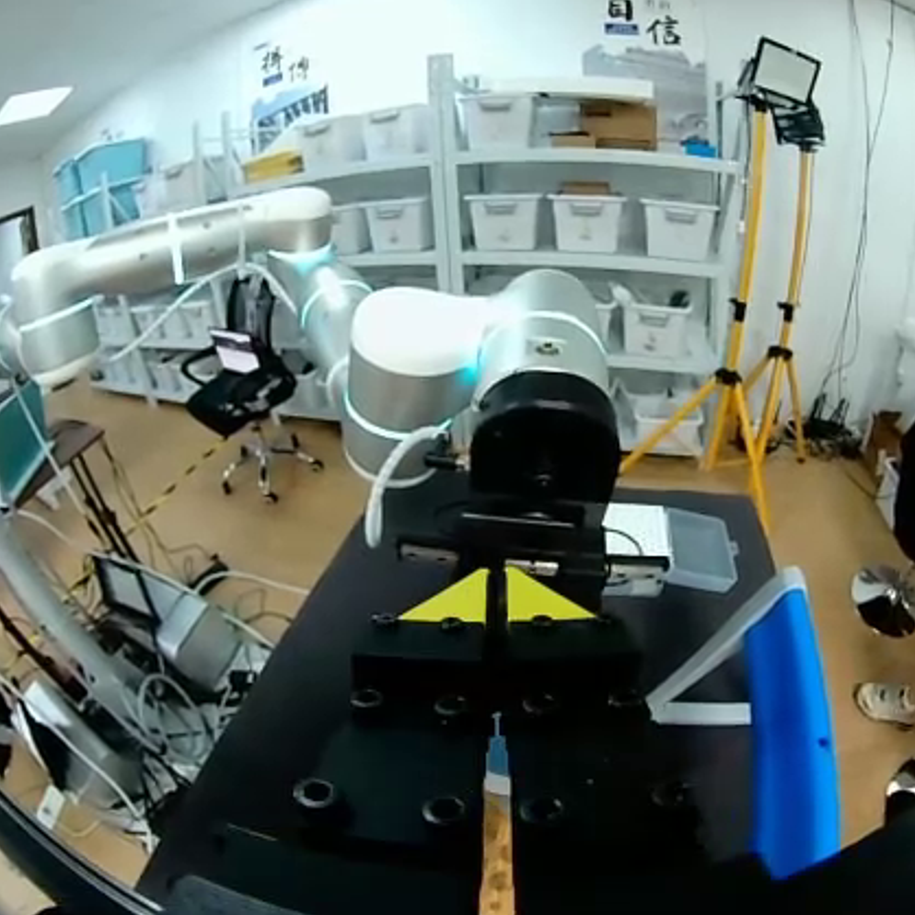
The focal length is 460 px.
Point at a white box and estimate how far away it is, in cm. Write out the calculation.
Location: (502, 217)
Endpoints: (474, 224), (538, 221)
Apparent size = √((538 - 474)² + (224 - 221)²) = 64 px
True size ≈ 25.1 cm
Depth = focal length × true size / apparent size = 460 × 25.1 / 64 = 180.4 cm
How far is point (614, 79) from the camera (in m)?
1.418
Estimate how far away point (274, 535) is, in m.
1.749
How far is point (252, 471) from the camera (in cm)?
213.3
